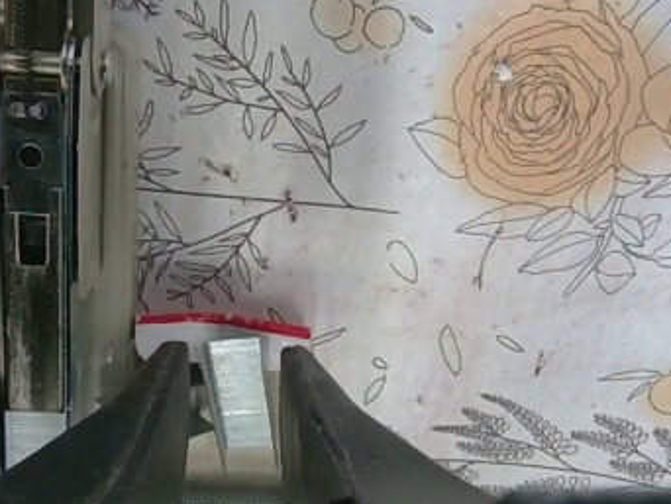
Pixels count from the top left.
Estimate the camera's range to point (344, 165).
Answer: 16.4 cm
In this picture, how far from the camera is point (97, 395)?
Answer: 14.9 cm
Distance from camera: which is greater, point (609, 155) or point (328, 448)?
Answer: point (609, 155)
